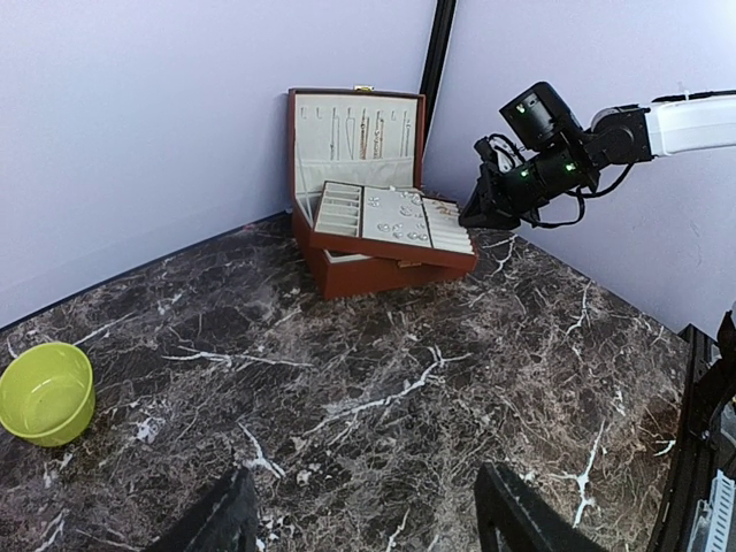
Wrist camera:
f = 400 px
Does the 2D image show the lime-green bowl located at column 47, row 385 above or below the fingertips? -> Above
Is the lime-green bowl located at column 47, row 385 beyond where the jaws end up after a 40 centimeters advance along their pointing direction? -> No
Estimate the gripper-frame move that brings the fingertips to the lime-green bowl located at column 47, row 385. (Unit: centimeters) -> left: 33.2, then down: 14.6, then forward: 17.8
